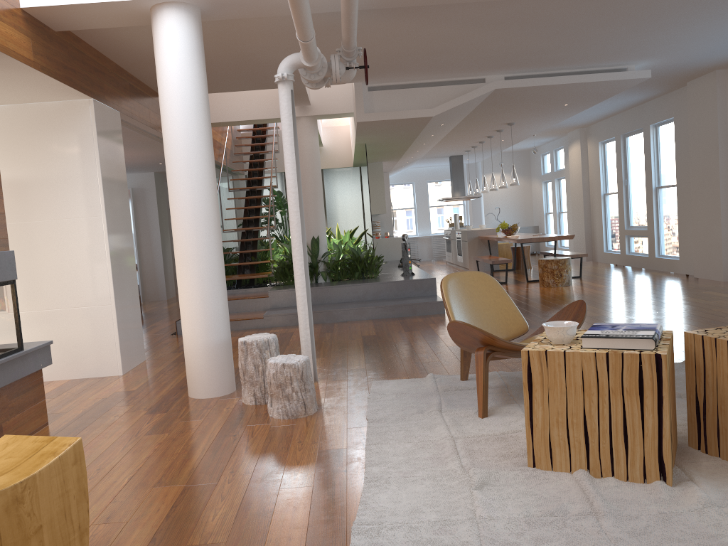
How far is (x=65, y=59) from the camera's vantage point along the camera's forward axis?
181 inches

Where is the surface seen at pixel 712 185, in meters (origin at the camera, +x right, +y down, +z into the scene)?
(4.58, -1.16, 8.30)

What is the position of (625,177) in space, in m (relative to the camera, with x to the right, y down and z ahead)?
(4.65, -1.70, 11.22)

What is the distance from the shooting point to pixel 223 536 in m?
2.29

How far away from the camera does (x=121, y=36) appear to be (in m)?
4.95

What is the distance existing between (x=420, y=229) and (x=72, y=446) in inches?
607

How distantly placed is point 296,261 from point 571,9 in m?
3.08

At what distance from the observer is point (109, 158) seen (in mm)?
5329

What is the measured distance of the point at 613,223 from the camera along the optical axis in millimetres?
11957

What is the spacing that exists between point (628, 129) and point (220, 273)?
29.3 ft

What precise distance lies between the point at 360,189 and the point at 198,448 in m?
9.83

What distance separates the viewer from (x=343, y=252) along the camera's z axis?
28.7 ft

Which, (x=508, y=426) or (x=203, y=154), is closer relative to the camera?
(x=508, y=426)

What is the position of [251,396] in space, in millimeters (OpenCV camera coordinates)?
(-720, 788, 4029)

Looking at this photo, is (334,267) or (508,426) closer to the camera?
(508,426)

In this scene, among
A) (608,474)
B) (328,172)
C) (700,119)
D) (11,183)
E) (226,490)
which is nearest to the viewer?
(608,474)

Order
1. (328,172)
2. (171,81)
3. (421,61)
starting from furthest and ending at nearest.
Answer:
1. (328,172)
2. (421,61)
3. (171,81)

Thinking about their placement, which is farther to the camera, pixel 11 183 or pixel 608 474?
pixel 11 183

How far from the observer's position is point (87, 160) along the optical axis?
512 cm

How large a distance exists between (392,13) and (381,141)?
4187mm

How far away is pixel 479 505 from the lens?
7.65ft

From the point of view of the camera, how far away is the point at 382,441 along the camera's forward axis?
313cm

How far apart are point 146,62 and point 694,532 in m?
5.49
